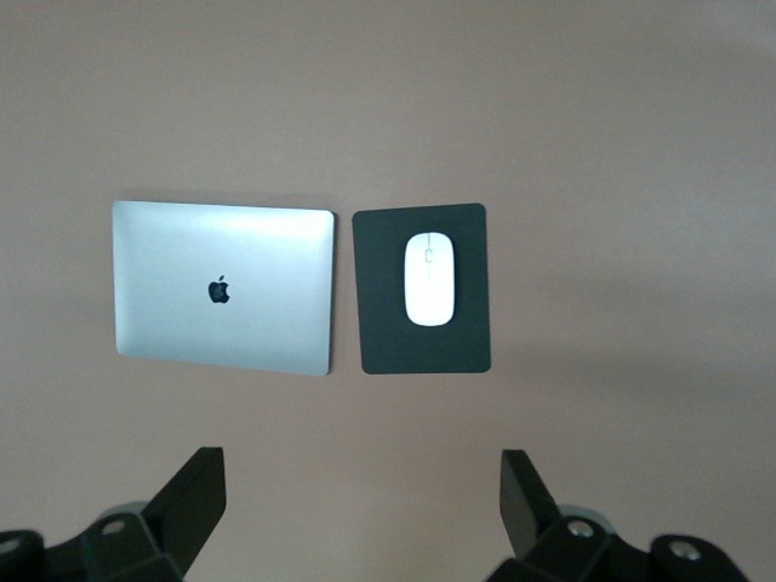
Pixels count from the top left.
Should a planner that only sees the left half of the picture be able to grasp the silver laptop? Yes.
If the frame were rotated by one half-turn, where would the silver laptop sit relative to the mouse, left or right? Right.
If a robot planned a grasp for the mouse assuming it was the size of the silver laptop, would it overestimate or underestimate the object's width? Overestimate.
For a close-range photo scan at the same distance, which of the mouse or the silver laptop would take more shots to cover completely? The silver laptop.
